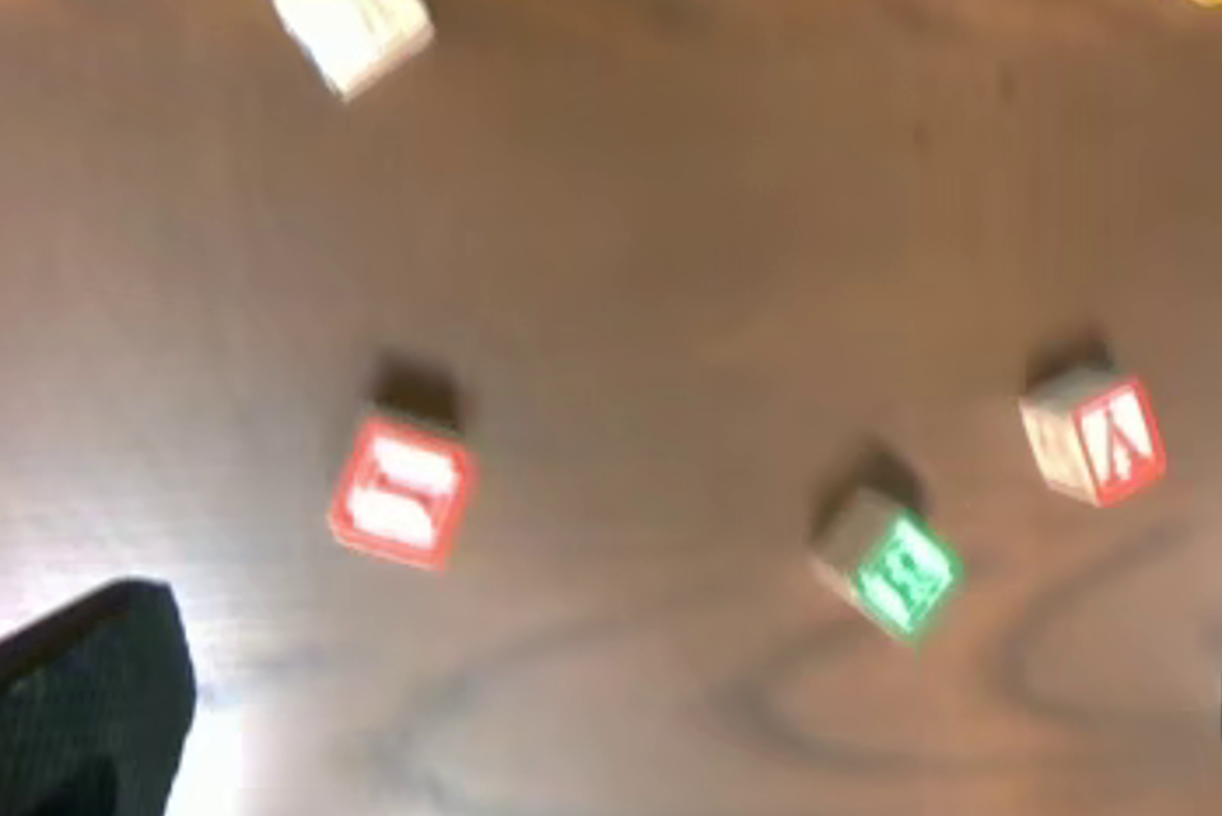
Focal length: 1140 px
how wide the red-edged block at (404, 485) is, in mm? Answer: Roughly 32 mm.
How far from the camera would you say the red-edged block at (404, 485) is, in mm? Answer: Roughly 302 mm.
